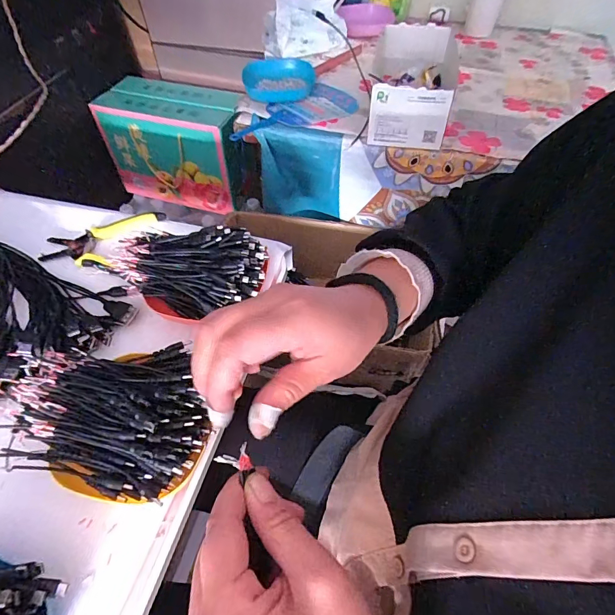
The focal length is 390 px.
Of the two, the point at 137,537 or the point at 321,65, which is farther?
the point at 321,65

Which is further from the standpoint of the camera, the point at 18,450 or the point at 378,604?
the point at 18,450

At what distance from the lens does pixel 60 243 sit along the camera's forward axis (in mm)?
547

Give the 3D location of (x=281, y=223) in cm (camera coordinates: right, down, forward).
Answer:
(-5.6, -18.0, 83.4)

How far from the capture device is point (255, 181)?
950mm

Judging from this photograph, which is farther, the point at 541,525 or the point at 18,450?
the point at 18,450

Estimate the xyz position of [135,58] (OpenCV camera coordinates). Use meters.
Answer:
(-0.408, -0.588, 0.923)

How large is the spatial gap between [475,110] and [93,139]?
83.4cm

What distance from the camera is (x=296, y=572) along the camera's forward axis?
6.79 inches

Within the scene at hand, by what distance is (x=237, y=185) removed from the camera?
3.123 ft

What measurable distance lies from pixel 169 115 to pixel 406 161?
0.528m

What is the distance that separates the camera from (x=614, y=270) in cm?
23.9

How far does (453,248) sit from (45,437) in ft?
1.271

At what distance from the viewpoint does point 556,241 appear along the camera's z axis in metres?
0.267

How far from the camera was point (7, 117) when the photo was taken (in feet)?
2.337

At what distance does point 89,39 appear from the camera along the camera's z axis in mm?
835

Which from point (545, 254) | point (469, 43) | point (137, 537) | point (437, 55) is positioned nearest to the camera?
point (545, 254)

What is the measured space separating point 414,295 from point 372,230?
20.51 inches

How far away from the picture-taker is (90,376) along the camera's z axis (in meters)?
0.359

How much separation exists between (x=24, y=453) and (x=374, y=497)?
0.996ft

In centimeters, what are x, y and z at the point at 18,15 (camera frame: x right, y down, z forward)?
(-54.2, -54.8, 73.2)

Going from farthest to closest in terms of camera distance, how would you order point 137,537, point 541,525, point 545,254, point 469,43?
point 469,43 → point 137,537 → point 545,254 → point 541,525
